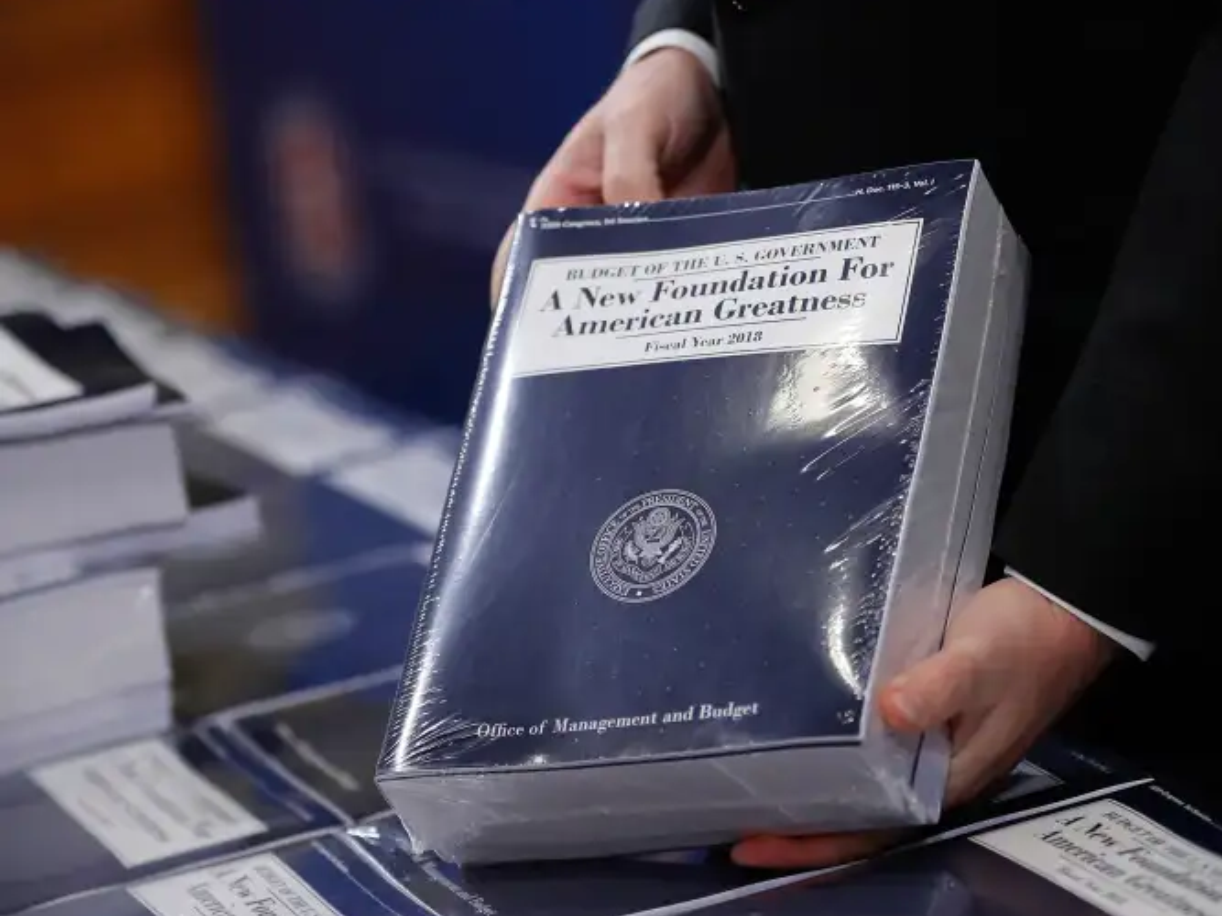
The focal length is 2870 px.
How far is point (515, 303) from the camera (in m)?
1.423
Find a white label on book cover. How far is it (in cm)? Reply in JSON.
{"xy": [715, 301], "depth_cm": 137.1}
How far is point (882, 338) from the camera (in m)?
1.321
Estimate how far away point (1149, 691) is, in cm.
146.0
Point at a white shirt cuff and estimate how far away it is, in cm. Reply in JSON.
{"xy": [1091, 621], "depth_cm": 132.7}
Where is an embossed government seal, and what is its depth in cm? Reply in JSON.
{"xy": [653, 545], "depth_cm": 130.7}
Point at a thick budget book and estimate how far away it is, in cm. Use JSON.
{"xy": [709, 519], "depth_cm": 130.3}
